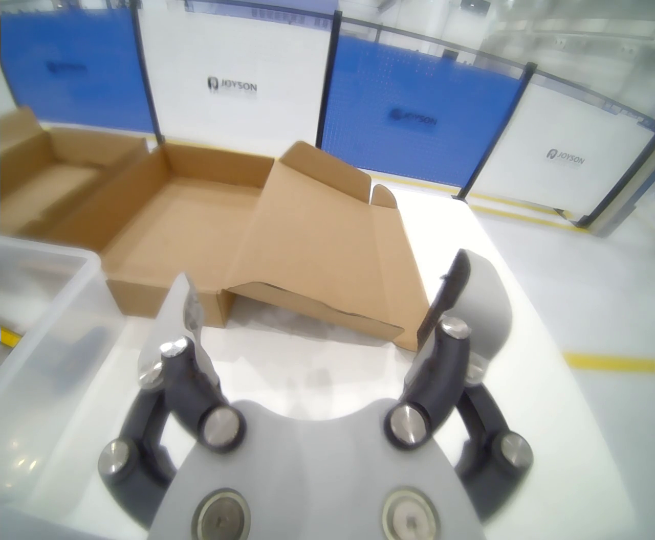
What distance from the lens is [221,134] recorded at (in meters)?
2.269

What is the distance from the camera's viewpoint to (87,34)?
173.2cm

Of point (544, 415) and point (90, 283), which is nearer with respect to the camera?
point (90, 283)

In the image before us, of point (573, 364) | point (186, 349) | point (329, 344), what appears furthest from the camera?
point (573, 364)

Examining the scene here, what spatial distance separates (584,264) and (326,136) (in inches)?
106.74

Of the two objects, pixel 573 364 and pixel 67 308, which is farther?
pixel 573 364

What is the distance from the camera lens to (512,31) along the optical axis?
161.6 cm

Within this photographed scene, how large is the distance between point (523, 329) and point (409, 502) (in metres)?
0.418

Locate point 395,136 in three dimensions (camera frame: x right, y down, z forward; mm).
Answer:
(687, -1106, 2173)

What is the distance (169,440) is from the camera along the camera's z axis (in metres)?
0.203

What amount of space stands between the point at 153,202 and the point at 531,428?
62.5cm

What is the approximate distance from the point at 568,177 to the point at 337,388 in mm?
3489

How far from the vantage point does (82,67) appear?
6.236ft

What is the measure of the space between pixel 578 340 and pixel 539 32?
222.8 cm

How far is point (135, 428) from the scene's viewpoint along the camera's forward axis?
7.0cm

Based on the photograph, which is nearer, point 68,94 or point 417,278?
point 417,278

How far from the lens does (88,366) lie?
0.222m

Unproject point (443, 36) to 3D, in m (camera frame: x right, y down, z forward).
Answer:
(0.917, -1.635, 1.678)

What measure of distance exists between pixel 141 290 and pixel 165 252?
121 millimetres

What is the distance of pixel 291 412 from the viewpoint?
0.235 meters

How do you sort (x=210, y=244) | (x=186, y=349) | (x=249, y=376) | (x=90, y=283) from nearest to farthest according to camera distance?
(x=186, y=349) < (x=90, y=283) < (x=249, y=376) < (x=210, y=244)

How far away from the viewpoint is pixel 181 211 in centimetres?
41.9

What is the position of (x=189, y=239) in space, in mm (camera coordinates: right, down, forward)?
(-199, -32, 376)
